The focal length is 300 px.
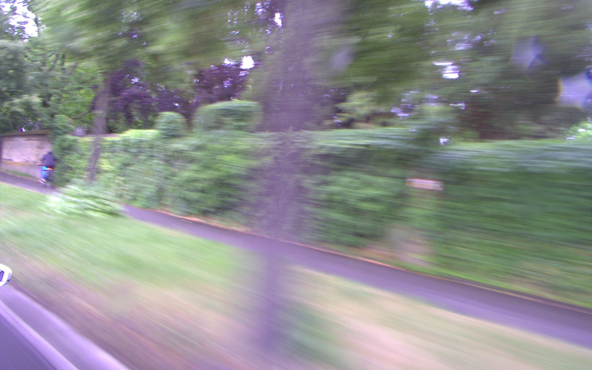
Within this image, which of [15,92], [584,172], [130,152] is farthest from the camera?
[15,92]

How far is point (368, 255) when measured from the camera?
6.67 m

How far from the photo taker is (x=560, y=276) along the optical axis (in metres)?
5.09

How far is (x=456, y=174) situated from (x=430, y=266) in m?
1.81

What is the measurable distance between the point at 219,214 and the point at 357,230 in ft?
14.4

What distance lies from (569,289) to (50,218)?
9415 millimetres

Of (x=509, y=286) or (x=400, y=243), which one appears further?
(x=400, y=243)

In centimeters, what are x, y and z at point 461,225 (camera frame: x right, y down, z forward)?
(320, 61, 593)

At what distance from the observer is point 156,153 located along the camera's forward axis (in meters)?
10.9

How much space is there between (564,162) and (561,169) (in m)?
0.11

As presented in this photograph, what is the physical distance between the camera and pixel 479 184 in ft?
19.0

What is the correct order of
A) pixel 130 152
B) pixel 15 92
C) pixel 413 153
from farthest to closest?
pixel 15 92, pixel 130 152, pixel 413 153

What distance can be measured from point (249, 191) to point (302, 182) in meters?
6.10

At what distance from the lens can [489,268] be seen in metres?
5.62

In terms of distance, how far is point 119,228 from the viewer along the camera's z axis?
6.05 metres

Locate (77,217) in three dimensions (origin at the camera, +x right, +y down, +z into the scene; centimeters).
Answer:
(-459, 49, 636)

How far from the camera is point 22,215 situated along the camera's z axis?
6637 mm

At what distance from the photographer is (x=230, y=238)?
743 cm

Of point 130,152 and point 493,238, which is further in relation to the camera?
point 130,152

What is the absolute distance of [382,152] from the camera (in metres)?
6.85

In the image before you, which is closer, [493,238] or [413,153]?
[493,238]

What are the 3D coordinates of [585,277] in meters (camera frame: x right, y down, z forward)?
(4.69, 1.32, 4.96)

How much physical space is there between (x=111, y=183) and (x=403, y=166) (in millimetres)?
11147
